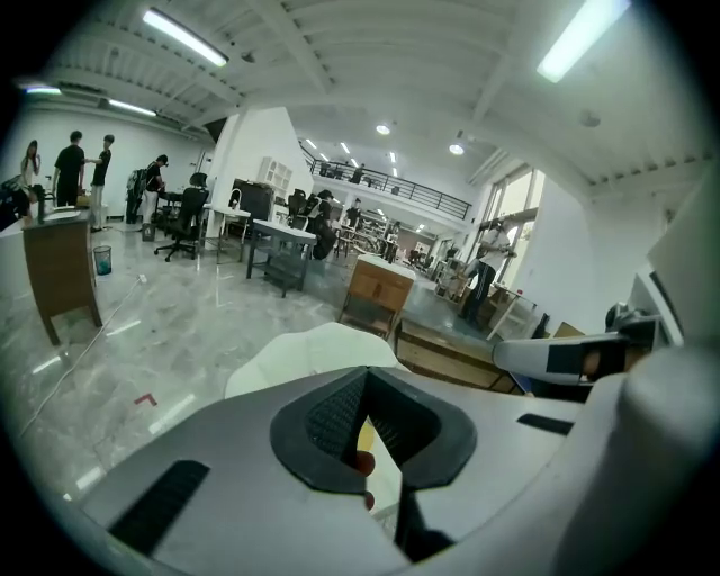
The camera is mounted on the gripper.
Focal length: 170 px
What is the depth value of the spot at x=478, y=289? 7.5 ft.
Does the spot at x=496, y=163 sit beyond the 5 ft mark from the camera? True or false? True.
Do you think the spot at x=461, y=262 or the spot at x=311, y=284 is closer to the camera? The spot at x=311, y=284.
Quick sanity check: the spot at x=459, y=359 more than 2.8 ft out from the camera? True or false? True.
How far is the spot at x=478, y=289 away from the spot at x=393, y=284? 5.4 ft.
